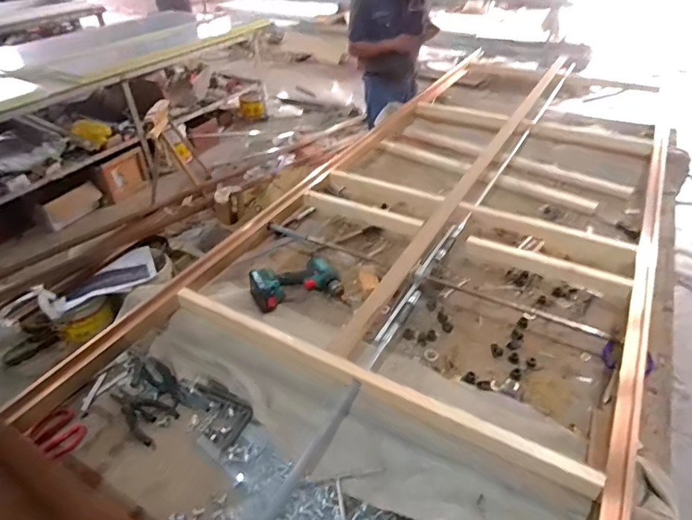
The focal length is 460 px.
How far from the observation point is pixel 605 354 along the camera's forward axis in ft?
3.570

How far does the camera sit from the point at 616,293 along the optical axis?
121.0 centimetres

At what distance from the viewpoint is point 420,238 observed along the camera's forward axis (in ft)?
4.088

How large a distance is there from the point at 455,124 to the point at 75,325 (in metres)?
2.099

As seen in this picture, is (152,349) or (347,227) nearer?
(152,349)

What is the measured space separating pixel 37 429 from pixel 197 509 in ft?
1.374

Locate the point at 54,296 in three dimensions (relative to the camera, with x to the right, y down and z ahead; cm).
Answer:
(-135.6, 17.1, 214.0)

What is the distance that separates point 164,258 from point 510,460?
213.7cm

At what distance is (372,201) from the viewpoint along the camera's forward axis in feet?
5.563

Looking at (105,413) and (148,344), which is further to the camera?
(148,344)

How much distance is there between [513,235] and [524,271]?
199 mm

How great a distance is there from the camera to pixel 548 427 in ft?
3.048

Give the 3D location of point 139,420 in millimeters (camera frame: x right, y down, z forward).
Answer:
(-440, 342, 979)

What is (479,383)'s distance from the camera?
103.4 cm

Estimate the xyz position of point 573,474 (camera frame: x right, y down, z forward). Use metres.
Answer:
(0.376, 0.354, 0.760)

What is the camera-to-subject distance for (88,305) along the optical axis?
2.233 metres

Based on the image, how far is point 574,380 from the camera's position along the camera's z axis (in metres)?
1.049

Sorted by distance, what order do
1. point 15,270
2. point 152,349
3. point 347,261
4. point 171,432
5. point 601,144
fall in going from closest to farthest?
point 171,432 → point 152,349 → point 347,261 → point 601,144 → point 15,270

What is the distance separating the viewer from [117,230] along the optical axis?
2.522 meters

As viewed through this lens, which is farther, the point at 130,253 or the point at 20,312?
the point at 130,253

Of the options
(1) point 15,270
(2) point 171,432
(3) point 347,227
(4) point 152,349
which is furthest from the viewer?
(1) point 15,270

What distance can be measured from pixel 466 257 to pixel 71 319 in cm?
193.4

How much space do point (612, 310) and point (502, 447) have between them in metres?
0.591
